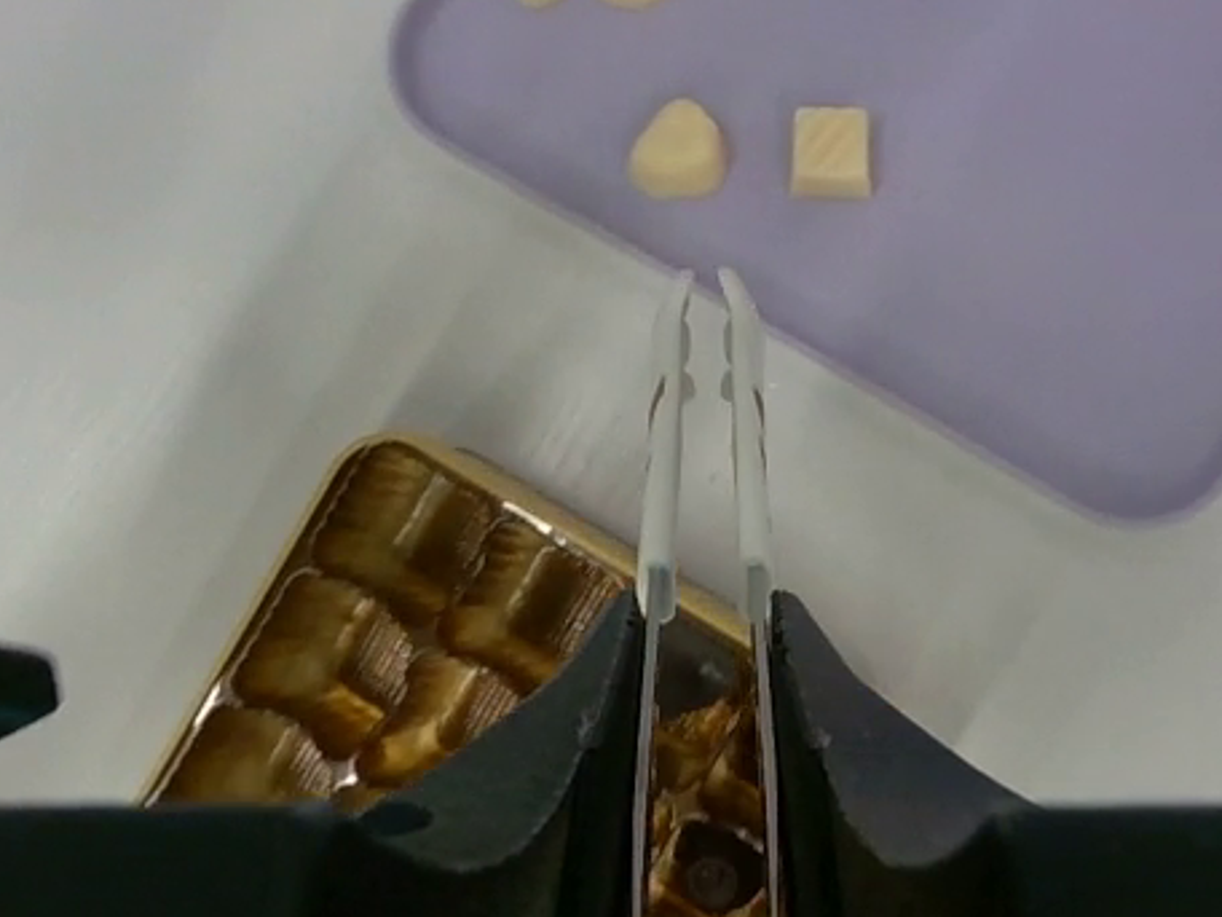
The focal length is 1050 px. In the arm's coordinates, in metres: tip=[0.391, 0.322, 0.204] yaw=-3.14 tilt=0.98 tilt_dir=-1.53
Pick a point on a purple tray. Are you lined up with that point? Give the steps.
Purple tray: pixel (1156, 60)
Spot straight below the gripper: (744, 601)
Error right in the picture ≈ 0.137 m
Error up in the picture ≈ 0.175 m
Picture right, in the arm's axes = (cos(yaw), sin(yaw)) = (cos(-3.14), sin(-3.14)) = (-1.000, -0.002)
Picture up, in the arm's axes = (-sin(yaw), cos(yaw)) = (0.002, -1.000)
Move = error right · picture right + error up · picture up = 0.137 · (-1.000, -0.002) + 0.175 · (0.002, -1.000) = (-0.137, -0.175) m
New position = tip + move = (0.391, 0.322) + (-0.137, -0.175) = (0.254, 0.147) m
Length of the move = √((-0.137)² + (-0.175)²) = 0.222 m
Lined up (within 0.02 m)? 0.222 ≥ 0.02, so no
